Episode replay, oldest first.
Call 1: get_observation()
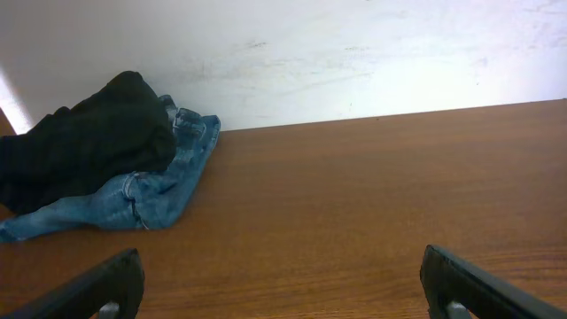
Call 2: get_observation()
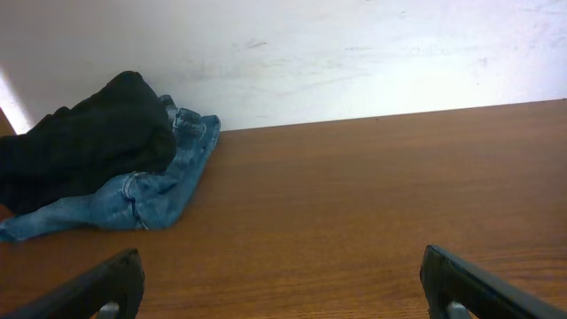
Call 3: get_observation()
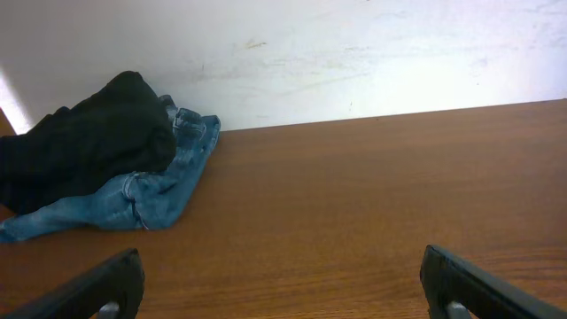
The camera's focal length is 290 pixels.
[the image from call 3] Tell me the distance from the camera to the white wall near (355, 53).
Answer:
22.0 in
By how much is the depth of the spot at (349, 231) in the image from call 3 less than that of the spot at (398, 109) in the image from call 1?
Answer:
11.2 in
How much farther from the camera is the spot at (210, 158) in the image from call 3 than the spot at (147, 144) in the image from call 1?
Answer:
5.9 in
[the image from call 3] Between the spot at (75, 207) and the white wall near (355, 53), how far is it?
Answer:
20.5 in
